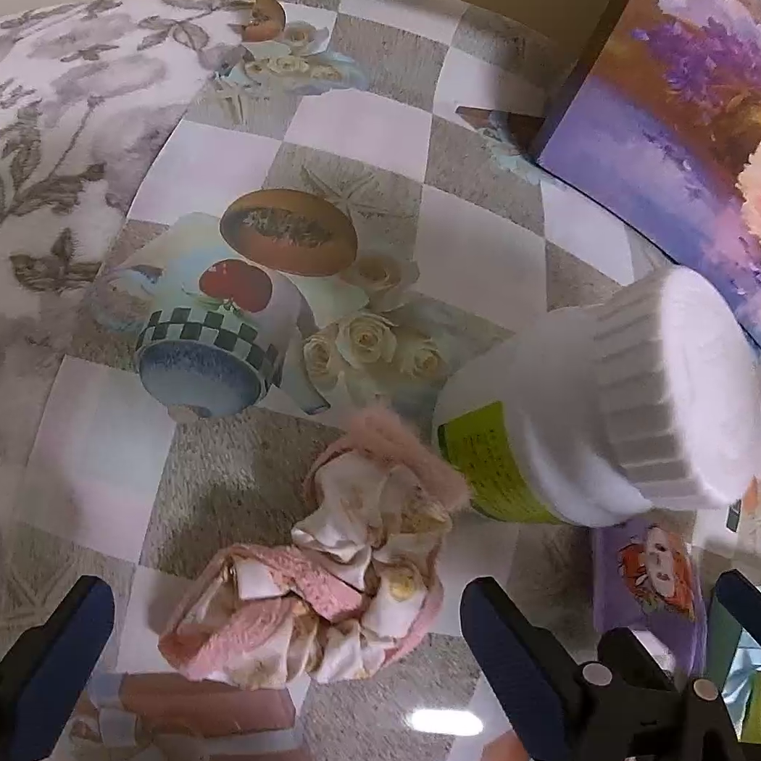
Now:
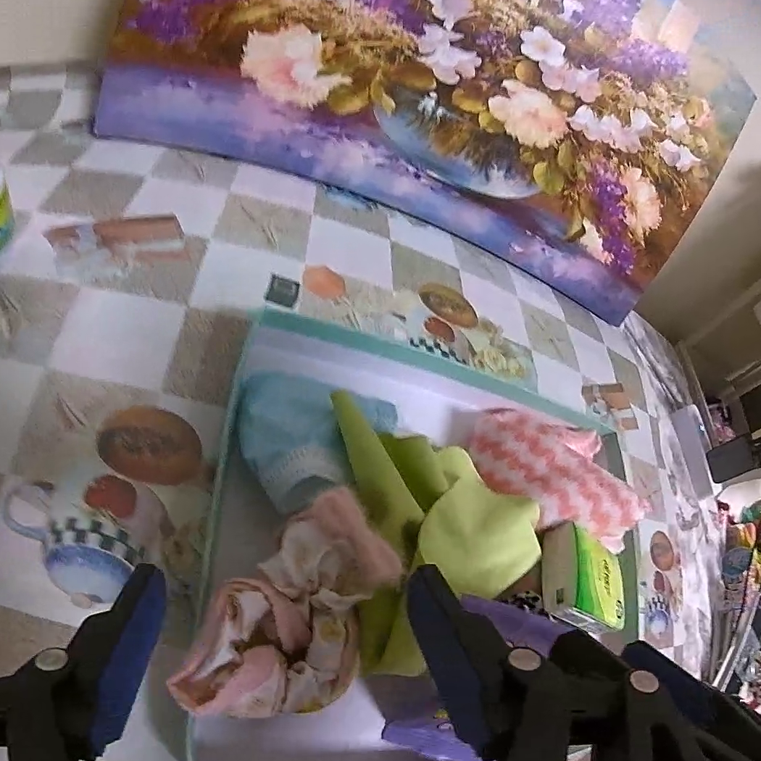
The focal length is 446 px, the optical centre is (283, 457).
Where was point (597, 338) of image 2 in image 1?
out of view
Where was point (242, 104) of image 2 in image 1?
[720, 216]
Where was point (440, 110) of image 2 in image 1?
out of view
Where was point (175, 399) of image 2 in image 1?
[671, 659]
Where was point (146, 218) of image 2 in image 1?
hidden
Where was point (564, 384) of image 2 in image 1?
out of view
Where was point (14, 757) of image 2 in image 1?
on the gripper
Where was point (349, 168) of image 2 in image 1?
out of view
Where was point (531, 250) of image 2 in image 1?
out of view
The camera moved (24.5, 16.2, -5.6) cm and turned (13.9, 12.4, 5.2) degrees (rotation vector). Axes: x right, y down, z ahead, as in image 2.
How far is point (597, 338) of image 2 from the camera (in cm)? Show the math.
Match in image 1: out of view, so can't triangulate
Estimated depth: about 37.1 cm
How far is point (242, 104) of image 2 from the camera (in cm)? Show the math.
Match in image 1: (720, 216)
Lens distortion: too large to triangulate
Estimated depth: about 27.4 cm
